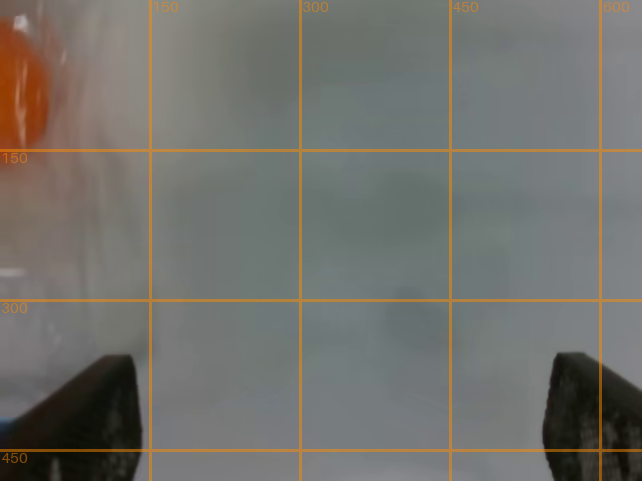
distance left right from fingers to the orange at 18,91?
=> left 17.4 centimetres
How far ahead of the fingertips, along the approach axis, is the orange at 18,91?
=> 20.8 centimetres
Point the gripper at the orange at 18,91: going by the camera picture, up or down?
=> up
